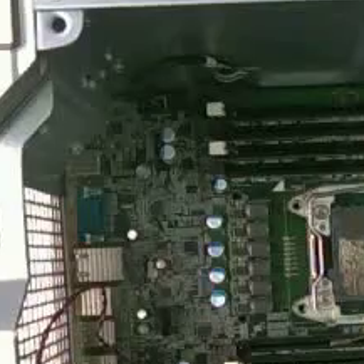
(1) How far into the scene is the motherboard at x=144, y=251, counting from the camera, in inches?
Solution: 14.2 in
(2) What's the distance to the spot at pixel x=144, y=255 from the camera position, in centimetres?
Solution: 36.1 cm
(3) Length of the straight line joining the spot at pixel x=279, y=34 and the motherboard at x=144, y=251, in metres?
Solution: 0.147 m
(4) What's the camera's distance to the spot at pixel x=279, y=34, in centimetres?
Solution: 26.6 cm
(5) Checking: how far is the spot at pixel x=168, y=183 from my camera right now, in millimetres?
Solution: 364 mm
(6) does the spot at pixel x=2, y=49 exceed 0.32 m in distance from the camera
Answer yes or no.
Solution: No
